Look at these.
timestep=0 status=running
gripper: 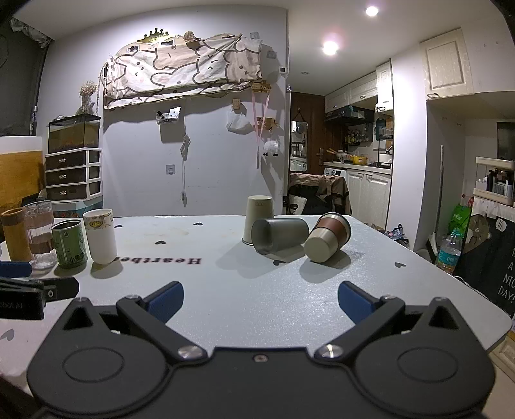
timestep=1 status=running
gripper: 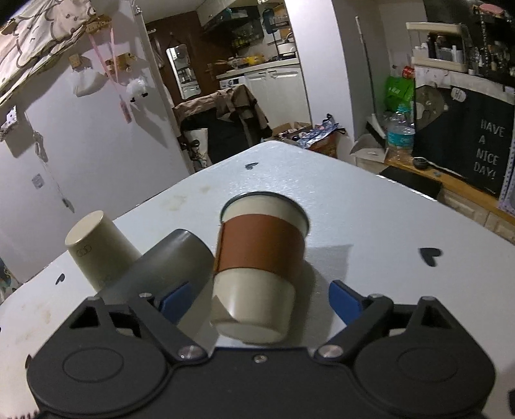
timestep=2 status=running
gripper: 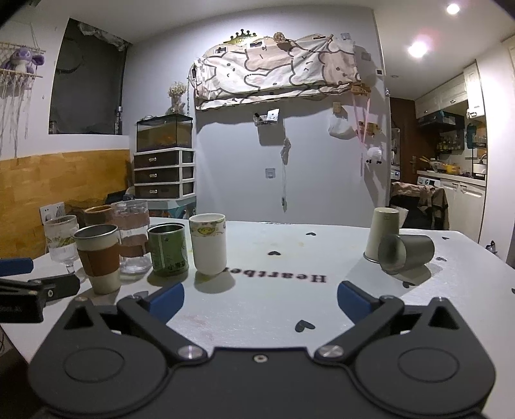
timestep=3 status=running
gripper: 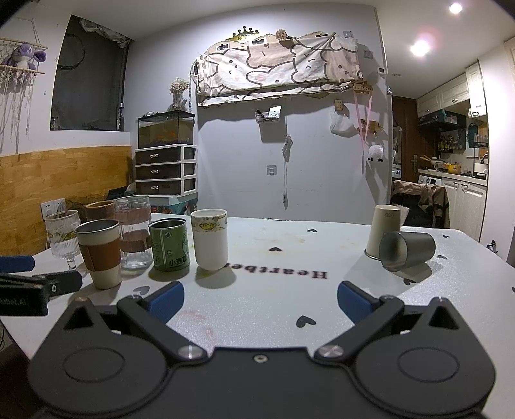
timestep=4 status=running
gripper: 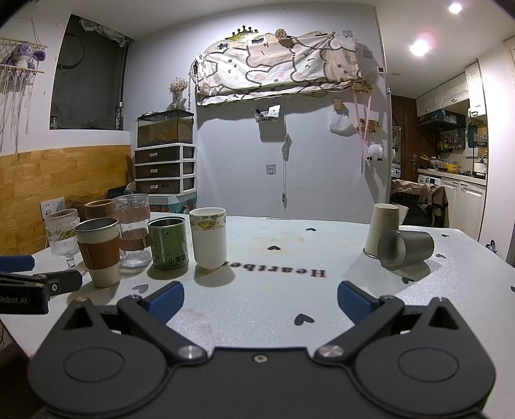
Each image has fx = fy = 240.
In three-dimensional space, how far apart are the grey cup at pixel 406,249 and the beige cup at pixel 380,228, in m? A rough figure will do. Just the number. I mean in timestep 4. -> 0.1
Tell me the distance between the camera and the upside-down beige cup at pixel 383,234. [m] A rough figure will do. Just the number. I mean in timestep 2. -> 0.4
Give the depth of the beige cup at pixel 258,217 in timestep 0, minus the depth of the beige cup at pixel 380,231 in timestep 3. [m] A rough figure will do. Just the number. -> 0.1
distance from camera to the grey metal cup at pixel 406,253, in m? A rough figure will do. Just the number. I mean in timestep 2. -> 0.3
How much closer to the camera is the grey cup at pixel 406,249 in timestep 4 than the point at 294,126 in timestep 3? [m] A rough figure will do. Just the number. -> 0.9
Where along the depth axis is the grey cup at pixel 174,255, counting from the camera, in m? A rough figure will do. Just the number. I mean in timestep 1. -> 0.2
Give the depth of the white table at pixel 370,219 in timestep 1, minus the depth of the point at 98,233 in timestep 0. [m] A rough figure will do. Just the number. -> -0.1
